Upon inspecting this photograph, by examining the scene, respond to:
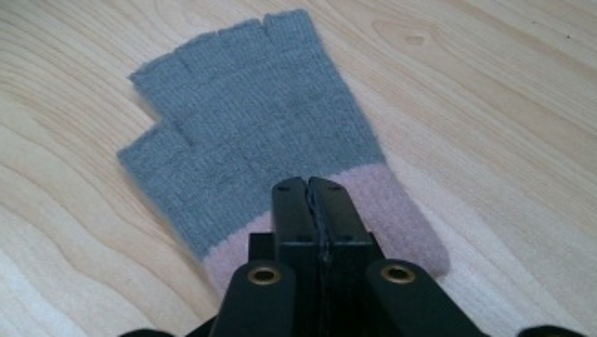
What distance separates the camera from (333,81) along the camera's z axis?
193 millimetres

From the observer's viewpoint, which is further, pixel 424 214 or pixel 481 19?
pixel 481 19

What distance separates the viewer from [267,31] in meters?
0.20

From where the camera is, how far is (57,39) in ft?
0.69

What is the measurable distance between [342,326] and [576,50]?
209 mm

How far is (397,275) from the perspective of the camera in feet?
0.24

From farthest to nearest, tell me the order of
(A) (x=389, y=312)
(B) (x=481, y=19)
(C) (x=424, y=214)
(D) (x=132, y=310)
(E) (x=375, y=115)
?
(B) (x=481, y=19) > (E) (x=375, y=115) > (C) (x=424, y=214) > (D) (x=132, y=310) > (A) (x=389, y=312)

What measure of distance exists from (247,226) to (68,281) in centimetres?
7.8

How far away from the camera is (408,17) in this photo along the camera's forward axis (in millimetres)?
219

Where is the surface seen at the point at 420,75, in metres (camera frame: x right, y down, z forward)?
(0.060, -0.046, 0.203)

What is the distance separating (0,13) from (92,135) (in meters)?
0.11

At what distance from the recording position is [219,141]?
171mm

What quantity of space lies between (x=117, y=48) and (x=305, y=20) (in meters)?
0.10

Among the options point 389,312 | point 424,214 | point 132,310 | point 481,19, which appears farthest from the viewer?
point 481,19

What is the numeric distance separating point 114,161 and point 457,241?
15.5 cm

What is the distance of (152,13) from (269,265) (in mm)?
194

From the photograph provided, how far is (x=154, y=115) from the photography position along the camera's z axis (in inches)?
7.47

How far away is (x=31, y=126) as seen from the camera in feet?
0.61

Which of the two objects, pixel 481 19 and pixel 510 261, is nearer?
pixel 510 261

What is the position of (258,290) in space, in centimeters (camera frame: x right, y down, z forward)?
(-0.7, 2.0, 6.5)

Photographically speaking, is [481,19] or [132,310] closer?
[132,310]

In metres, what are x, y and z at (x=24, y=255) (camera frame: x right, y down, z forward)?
(-0.116, 0.037, 0.158)

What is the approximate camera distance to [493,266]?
16.3cm
